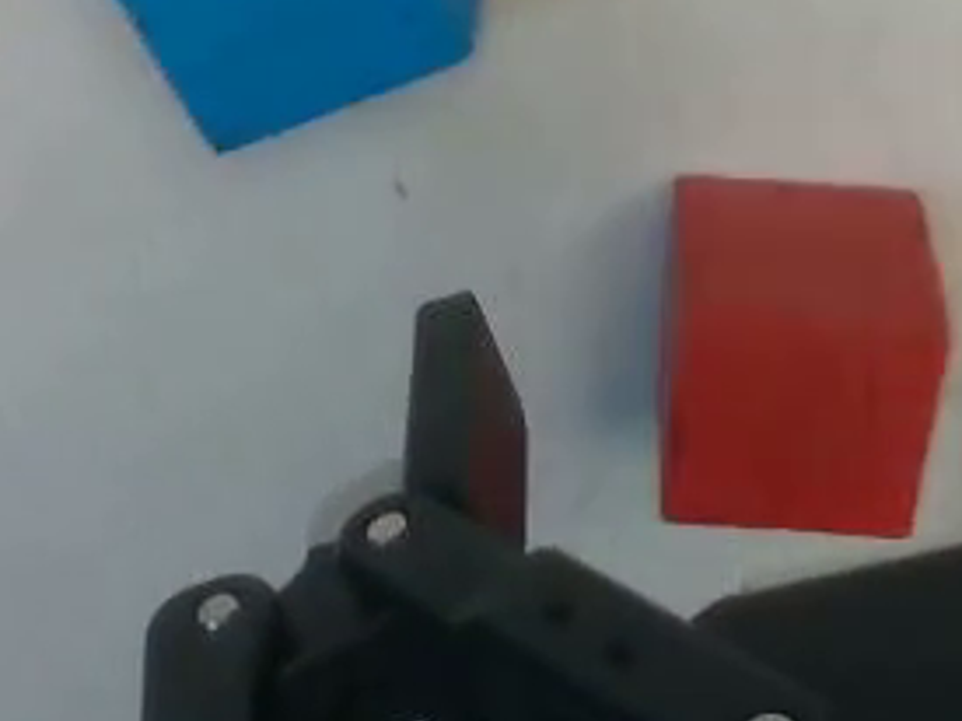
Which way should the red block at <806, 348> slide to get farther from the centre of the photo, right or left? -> right
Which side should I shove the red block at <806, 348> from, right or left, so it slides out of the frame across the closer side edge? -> left
